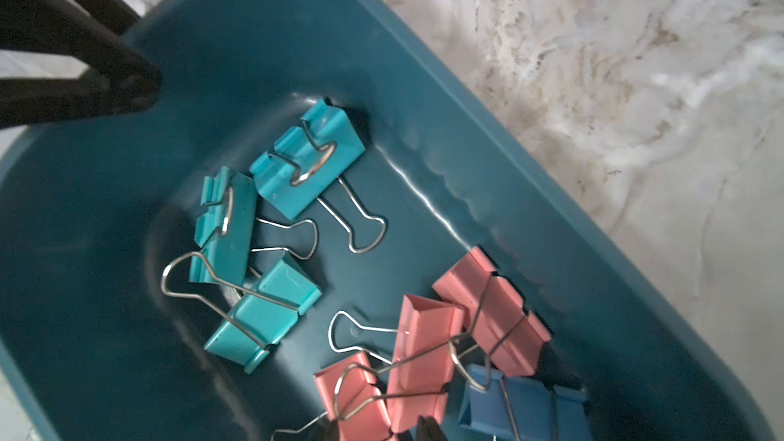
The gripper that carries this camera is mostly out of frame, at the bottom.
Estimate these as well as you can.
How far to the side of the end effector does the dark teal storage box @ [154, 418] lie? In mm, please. 91 millimeters left
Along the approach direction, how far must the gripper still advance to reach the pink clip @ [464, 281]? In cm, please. Roughly 5.9 centimeters
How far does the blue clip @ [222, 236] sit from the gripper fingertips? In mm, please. Roughly 106 millimeters
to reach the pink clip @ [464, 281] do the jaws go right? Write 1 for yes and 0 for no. 1
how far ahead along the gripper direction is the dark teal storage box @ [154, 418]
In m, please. Roughly 0.023 meters
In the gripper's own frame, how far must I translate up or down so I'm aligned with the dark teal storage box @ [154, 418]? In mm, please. 24 millimeters down
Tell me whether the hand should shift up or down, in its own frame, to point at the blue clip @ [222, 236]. Up
